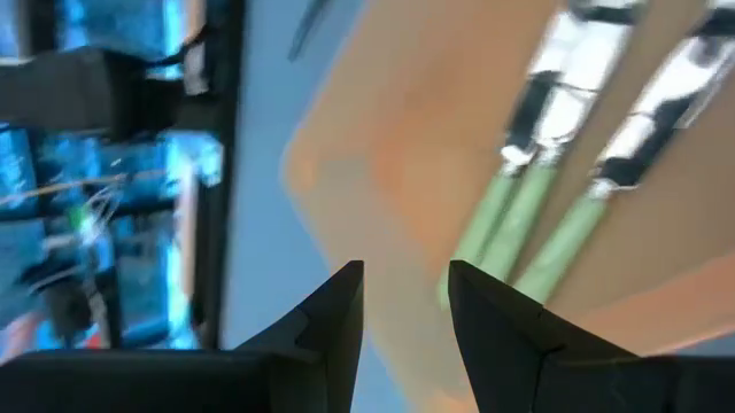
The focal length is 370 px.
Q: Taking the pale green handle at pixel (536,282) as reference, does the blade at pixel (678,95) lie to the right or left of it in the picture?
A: right
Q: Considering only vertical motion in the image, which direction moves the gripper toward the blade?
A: up
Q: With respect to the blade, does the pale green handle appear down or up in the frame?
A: down
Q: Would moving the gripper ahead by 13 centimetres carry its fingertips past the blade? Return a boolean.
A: true
